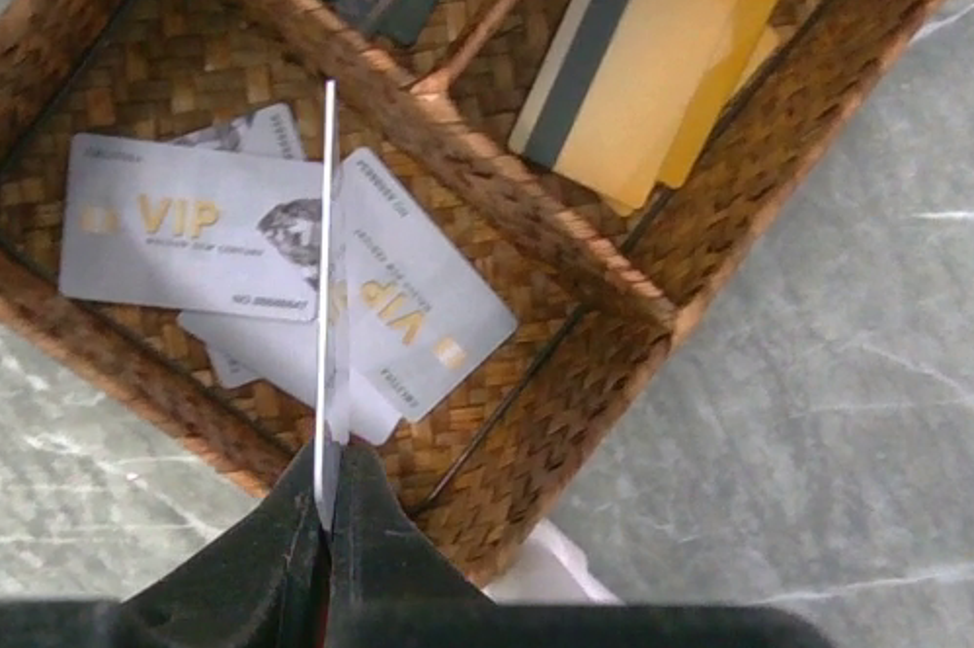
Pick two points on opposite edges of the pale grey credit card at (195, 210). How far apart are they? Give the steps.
True size ≈ 5.3 cm
Edges: (186, 308), (202, 148)
Apparent size = √((202 − 186)² + (308 − 148)²) = 161 px
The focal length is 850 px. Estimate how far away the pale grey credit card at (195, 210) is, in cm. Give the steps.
Depth = focal length × true size ÷ apparent size = 850 × 5.3 ÷ 161 = 28.0 cm
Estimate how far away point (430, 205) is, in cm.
29.7
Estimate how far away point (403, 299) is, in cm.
29.8
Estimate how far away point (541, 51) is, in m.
0.30
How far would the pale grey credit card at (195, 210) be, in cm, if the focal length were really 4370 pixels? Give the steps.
Depth = focal length × true size ÷ apparent size = 4370 × 5.3 ÷ 161 = 143.9 cm
